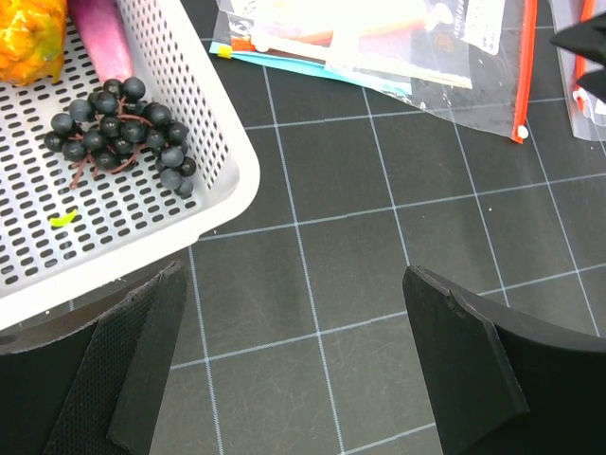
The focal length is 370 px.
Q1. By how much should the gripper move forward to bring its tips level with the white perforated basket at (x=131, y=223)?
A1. 13.7 centimeters

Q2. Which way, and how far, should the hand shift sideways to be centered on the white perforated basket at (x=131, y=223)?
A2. Left by 15.1 centimeters

